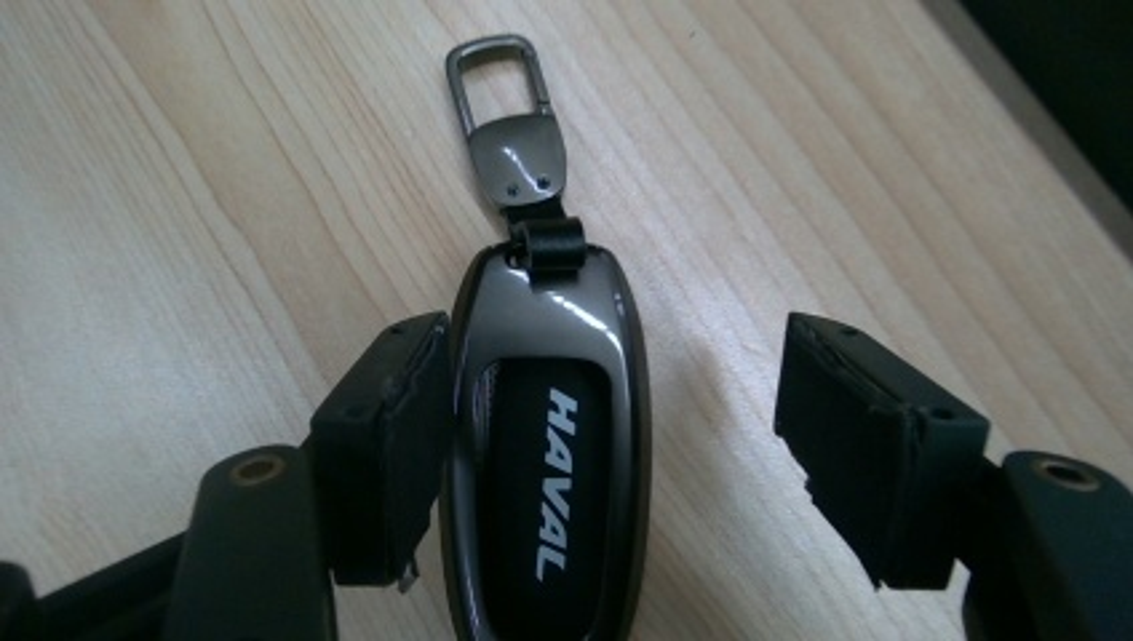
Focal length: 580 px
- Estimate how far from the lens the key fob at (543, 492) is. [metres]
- About 0.12 metres.
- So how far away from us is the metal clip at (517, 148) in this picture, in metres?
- The depth is 0.13 metres.
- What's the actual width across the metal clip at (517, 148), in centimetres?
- Approximately 2 centimetres.
